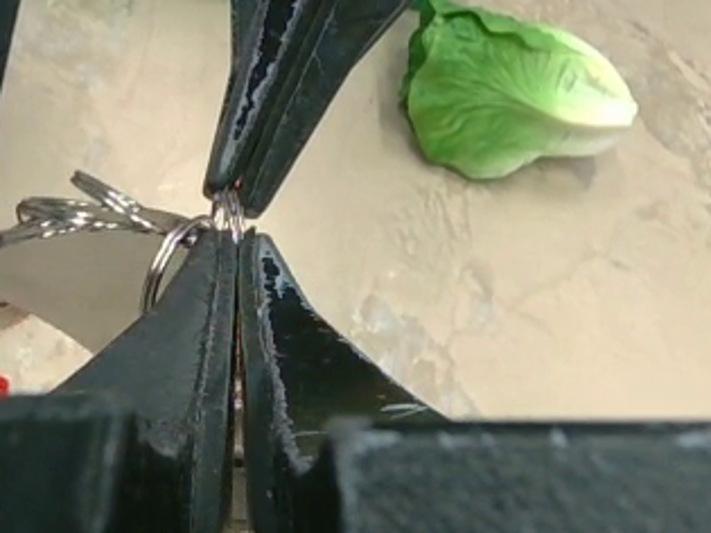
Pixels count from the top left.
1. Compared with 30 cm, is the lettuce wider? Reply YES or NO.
NO
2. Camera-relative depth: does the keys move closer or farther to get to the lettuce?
farther
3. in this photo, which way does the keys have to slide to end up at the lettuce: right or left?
right
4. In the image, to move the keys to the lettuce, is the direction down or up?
up
